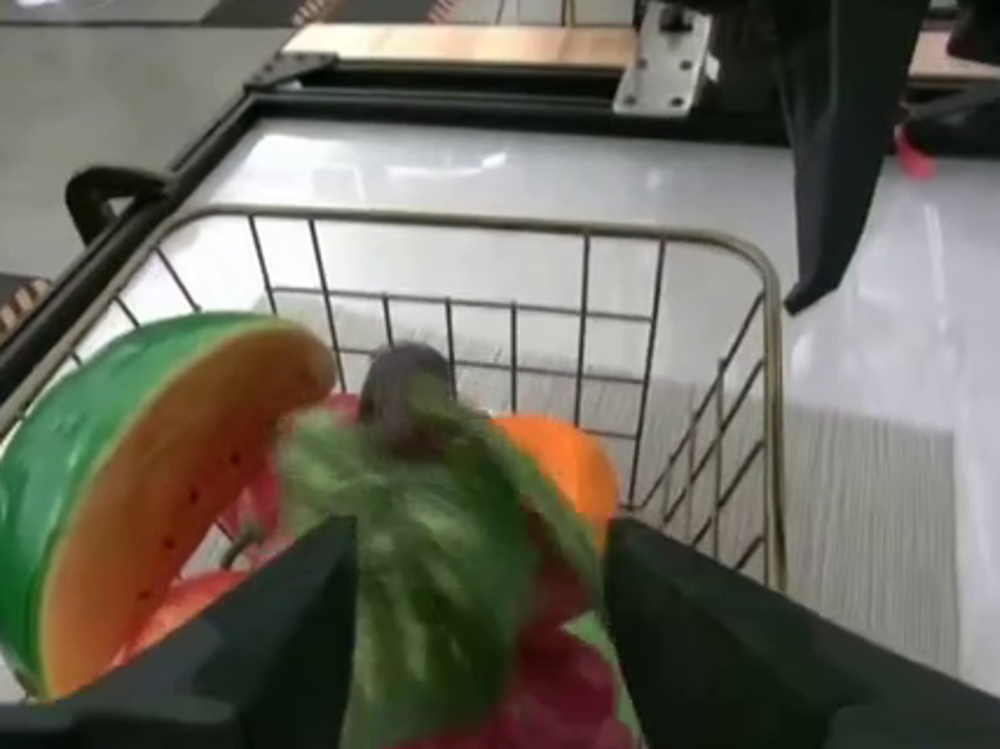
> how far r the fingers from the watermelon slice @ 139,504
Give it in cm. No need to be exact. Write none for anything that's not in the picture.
about 13 cm
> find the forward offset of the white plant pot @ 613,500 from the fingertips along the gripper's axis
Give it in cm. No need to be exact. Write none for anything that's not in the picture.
none
